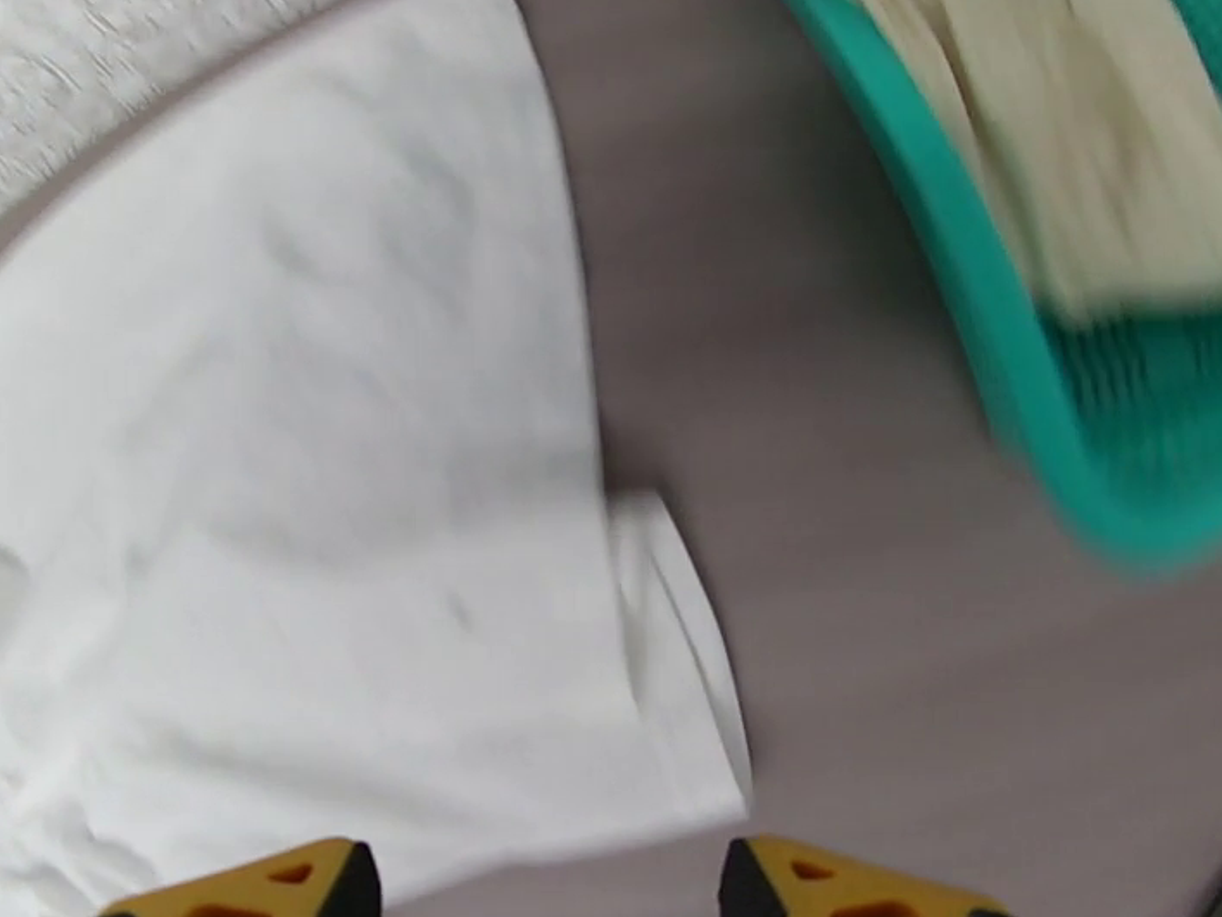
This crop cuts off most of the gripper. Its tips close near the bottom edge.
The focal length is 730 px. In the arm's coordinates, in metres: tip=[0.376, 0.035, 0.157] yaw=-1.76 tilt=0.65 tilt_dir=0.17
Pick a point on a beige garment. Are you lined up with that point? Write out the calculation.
Beige garment: pixel (1072, 94)
Where the gripper would land, going straight down: (692, 719)
Error right in the image ≈ 0.154 m
Error up in the image ≈ 0.196 m
Image right, in the arm's axes = (cos(yaw), sin(yaw)) = (cos(-1.76), sin(-1.76)) = (-0.188, -0.982)
Image up, in the arm's axes = (-sin(yaw), cos(yaw)) = (0.982, -0.188)
Move = error right × image right + error up × image up = 0.154 × (-0.188, -0.982) + 0.196 × (0.982, -0.188) = (0.164, -0.188) m
Goal = tip + move = (0.376, 0.035) + (0.164, -0.188) = (0.540, -0.153) m
Length of the move = √(0.164² + (-0.188)²) = 0.249 m
Lined up (within 0.02 m)? 0.249 ≥ 0.02, so no
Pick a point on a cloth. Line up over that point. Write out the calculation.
Cloth: pixel (256, 567)
Where the gripper would land, going straight down: (692, 719)
Error right in the image ≈ -0.171 m
Error up in the image ≈ 0.053 m
Image right, in the arm's axes = (cos(yaw), sin(yaw)) = (cos(-1.76), sin(-1.76)) = (-0.188, -0.982)
Image up, in the arm's axes = (-sin(yaw), cos(yaw)) = (0.982, -0.188)
Move = error right × image right + error up × image up = -0.171 × (-0.188, -0.982) + 0.053 × (0.982, -0.188) = (0.084, 0.158) m
Goal = tip + move = (0.376, 0.035) + (0.084, 0.158) = (0.460, 0.193) m
Length of the move = √(0.084² + 0.158²) = 0.179 m
Lined up before the move (within 0.02 m)? 0.179 ≥ 0.02, so no
